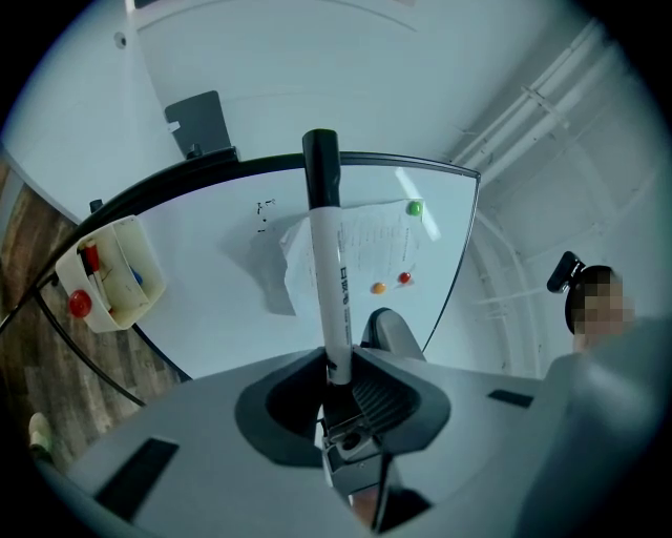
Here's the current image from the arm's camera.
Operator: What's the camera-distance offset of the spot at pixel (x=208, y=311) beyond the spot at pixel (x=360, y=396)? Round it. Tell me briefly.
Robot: It's 14 cm deeper.
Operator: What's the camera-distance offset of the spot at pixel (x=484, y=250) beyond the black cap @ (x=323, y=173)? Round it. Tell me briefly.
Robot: It's 146 cm deeper.
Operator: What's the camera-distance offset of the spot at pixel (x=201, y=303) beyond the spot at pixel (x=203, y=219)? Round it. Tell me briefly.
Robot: It's 4 cm deeper.
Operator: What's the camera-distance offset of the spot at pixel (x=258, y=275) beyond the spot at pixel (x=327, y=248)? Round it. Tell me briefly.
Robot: It's 16 cm deeper.
